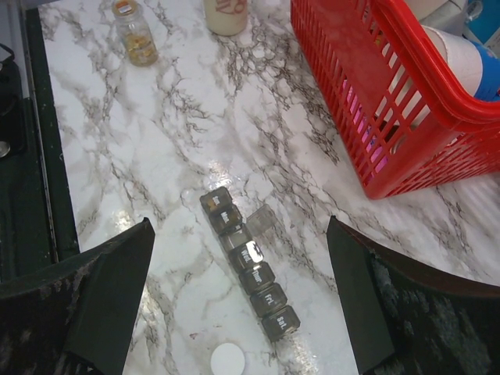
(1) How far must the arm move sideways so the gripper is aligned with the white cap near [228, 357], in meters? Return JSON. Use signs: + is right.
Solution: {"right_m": -0.020}
